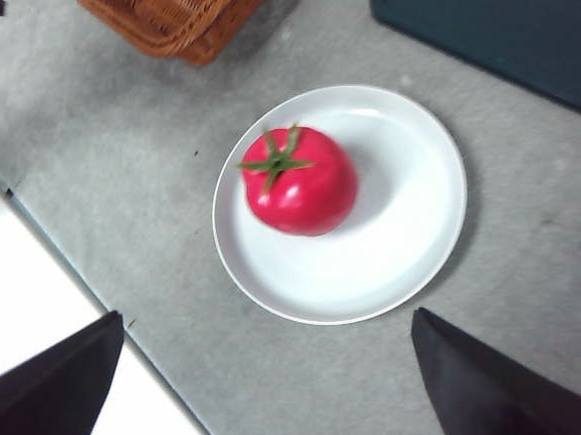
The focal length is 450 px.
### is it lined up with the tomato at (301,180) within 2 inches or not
yes

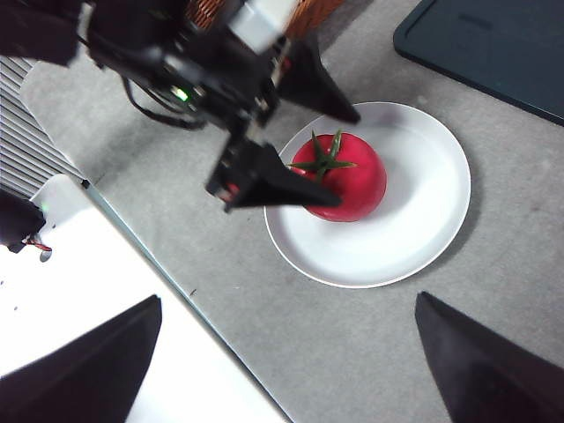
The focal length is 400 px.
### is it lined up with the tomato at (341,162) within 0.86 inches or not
no

